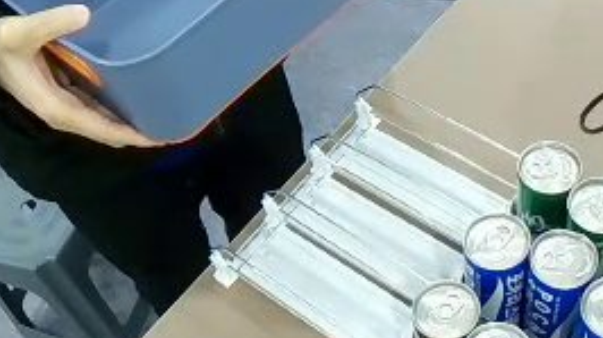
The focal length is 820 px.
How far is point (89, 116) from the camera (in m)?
0.57
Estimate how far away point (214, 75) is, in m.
0.57
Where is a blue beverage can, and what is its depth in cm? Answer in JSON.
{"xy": [497, 239], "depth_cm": 60.0}
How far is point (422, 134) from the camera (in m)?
0.84
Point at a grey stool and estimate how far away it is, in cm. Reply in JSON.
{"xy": [23, 248], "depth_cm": 148.3}
